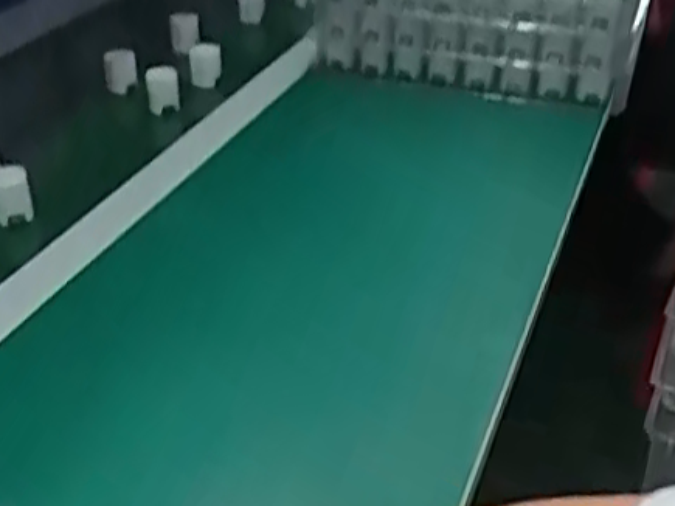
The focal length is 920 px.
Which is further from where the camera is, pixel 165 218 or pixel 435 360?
pixel 435 360

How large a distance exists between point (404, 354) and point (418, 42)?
472mm

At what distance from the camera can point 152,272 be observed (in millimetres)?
997

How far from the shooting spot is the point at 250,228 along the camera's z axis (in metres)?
0.978

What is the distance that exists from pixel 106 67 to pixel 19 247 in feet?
0.960

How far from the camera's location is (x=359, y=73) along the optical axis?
96.1 centimetres

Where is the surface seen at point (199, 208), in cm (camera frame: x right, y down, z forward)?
(-14.3, -4.6, 95.1)

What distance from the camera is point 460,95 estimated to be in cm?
94.6

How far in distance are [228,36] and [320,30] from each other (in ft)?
0.720

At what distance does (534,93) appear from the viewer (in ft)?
3.118

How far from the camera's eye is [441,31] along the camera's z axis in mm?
910

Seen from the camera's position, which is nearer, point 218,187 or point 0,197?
point 0,197

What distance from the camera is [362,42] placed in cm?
93.7

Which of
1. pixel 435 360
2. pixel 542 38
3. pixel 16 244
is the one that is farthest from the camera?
pixel 435 360

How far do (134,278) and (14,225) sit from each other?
0.297 m

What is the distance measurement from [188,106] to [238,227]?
13.9 centimetres

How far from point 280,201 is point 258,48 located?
0.232 meters

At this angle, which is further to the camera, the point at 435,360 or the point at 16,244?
the point at 435,360

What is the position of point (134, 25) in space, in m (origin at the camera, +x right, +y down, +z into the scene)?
(-0.214, -0.240, 0.965)

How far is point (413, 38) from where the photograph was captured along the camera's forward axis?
2.991 feet

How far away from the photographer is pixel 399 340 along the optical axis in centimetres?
122.2

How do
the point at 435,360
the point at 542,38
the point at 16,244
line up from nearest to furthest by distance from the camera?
1. the point at 16,244
2. the point at 542,38
3. the point at 435,360

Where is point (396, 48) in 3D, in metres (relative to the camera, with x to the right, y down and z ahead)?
(0.059, -0.204, 0.926)
